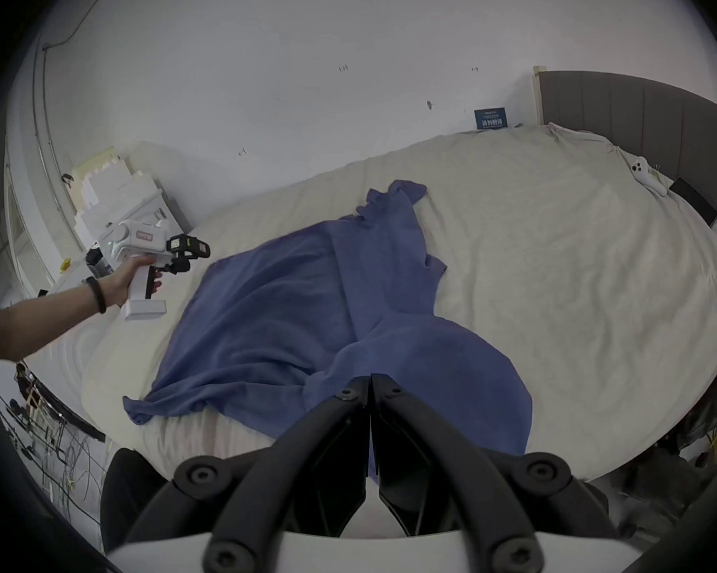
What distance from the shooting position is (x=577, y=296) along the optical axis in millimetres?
202

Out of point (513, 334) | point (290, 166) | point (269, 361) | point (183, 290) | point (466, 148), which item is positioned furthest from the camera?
point (290, 166)

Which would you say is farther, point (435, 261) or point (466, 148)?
point (466, 148)

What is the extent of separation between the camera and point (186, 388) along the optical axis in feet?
0.921

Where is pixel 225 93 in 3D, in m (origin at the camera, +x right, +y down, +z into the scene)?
(-0.711, -0.970, 0.822)

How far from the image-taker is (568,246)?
0.255 metres

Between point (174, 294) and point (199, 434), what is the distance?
49.6cm

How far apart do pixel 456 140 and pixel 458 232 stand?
2.343 feet

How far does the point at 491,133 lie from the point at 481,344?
3.280 feet

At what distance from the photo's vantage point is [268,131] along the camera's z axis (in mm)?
982

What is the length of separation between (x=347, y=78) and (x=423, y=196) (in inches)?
33.13

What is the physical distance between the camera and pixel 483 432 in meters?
0.147

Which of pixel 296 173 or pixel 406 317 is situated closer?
pixel 406 317

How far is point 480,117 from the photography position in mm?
868

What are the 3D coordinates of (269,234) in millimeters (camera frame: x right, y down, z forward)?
(-246, -140, 612)

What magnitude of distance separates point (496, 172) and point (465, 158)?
0.172 meters

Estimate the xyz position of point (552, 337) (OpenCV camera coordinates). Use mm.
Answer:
(200, 57, 189)

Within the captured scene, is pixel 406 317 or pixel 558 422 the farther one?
pixel 406 317

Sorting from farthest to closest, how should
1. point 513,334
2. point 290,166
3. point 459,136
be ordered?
point 290,166 > point 459,136 > point 513,334

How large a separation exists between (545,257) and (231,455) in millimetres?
476

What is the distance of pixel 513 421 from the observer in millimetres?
144

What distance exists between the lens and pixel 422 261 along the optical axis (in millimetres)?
322

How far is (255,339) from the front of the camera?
32.4 centimetres
